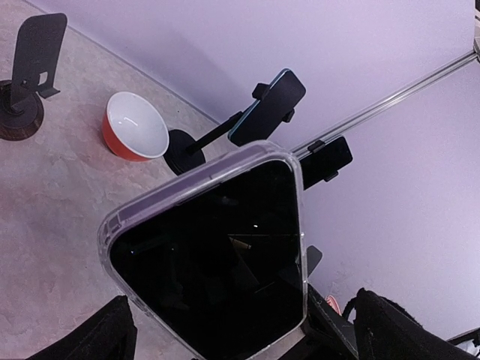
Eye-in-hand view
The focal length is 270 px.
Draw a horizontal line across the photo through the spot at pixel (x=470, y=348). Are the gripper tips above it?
Yes.
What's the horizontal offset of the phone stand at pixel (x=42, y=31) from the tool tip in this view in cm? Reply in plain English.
Something like 19.7 centimeters to the left.
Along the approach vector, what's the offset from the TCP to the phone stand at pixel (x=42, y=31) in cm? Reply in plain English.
Around 16.6 centimeters to go.
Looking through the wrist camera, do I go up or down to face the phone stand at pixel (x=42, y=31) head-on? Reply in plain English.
Up.
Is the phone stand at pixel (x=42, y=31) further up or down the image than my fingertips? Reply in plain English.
In the image, the phone stand at pixel (x=42, y=31) appears further up.
